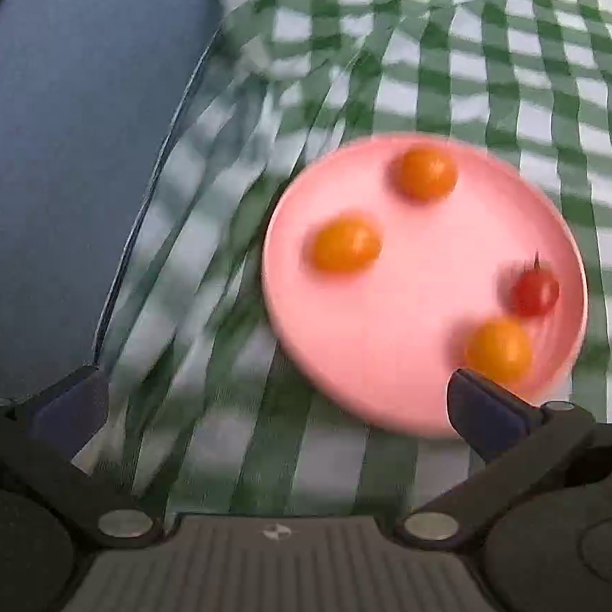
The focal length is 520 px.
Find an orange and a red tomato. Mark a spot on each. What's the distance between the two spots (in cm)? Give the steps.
Orange: pixel (347, 244), depth ≈ 29.3 cm
Red tomato: pixel (533, 295), depth ≈ 27.8 cm
Difference across the image ≈ 11.4 cm
Depth difference = 29.3 − 27.8 = 1.5 cm
Straight-line distance = √(difference across the image² + depth difference²) = √(11.4² + 1.5²) = 11.5 cm
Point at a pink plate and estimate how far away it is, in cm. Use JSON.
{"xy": [378, 335], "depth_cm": 28.7}
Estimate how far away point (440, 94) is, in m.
0.400
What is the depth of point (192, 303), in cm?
27.4
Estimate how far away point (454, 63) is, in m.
0.419
